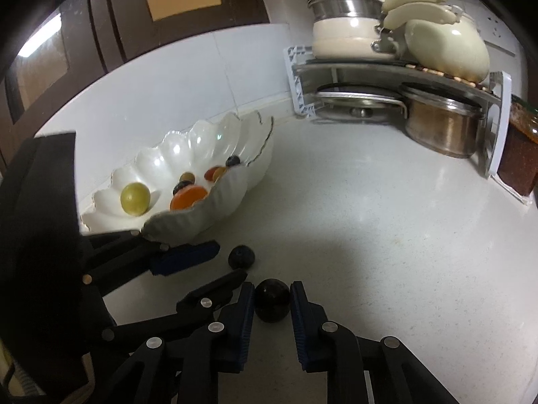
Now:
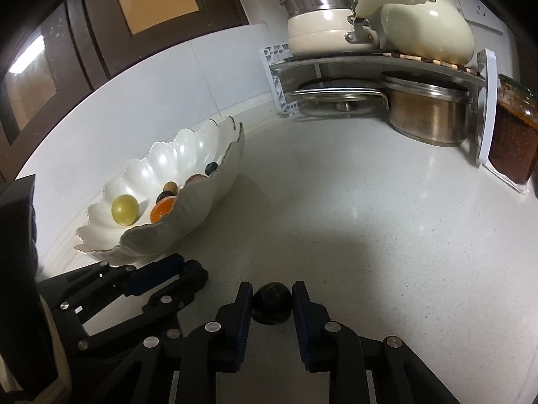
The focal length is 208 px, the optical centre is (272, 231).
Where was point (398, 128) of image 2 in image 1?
[414, 137]
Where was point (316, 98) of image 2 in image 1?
[334, 102]
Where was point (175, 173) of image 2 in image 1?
[189, 165]
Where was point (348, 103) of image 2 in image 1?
[364, 110]
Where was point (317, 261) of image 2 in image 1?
[356, 256]
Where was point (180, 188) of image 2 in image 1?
[198, 178]
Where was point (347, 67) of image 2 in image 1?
[362, 74]
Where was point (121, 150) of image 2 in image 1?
[132, 137]
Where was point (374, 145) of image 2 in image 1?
[393, 151]
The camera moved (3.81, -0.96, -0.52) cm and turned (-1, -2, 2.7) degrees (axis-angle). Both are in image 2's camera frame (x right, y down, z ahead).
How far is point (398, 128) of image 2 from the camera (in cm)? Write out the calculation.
Same point in image 1: (414, 137)
Lens distortion: too large to triangulate
Estimated depth: about 25.9 cm
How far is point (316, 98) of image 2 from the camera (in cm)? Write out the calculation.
Same point in image 1: (334, 102)
Lens distortion: too large to triangulate
Estimated depth: about 30.0 cm
